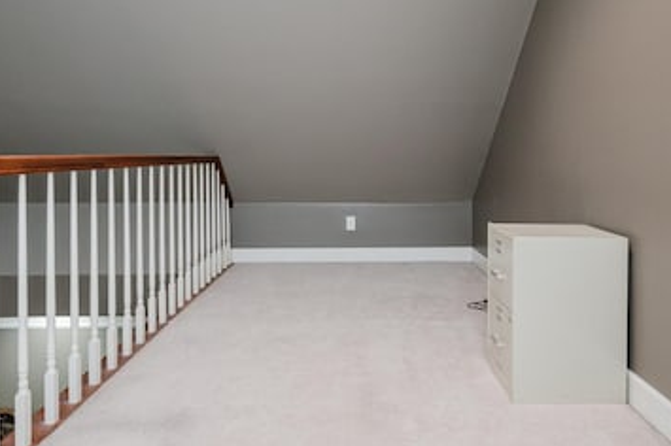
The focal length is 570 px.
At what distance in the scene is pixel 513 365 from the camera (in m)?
1.95

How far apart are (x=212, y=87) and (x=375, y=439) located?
2.61 m

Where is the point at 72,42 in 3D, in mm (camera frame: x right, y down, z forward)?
(-1589, -1099, 3364)

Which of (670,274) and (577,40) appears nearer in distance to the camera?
(670,274)

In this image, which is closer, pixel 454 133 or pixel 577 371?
pixel 577 371

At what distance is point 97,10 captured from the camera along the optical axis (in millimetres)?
3169

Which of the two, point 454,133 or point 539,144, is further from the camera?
point 454,133

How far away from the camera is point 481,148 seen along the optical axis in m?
4.16

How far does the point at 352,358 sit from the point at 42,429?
3.80 feet

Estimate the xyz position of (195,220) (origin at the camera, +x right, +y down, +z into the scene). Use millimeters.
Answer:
(-915, -30, 3743)

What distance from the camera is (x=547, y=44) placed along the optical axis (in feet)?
9.18

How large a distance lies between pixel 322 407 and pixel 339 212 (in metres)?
3.01

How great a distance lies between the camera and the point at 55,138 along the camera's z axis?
4.14 m

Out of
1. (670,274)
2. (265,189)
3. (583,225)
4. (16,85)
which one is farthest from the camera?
(265,189)

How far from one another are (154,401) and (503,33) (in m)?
2.64

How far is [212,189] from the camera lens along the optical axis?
4.18 metres

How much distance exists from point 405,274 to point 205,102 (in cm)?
190

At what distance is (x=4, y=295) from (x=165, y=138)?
6.12 feet

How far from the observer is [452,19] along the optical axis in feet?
10.4

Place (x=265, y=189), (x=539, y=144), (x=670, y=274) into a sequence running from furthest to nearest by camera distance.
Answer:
1. (x=265, y=189)
2. (x=539, y=144)
3. (x=670, y=274)

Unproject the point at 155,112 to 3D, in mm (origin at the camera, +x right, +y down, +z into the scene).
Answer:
(-1232, -769, 3855)

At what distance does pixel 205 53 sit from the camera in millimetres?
3402

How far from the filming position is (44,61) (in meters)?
3.49
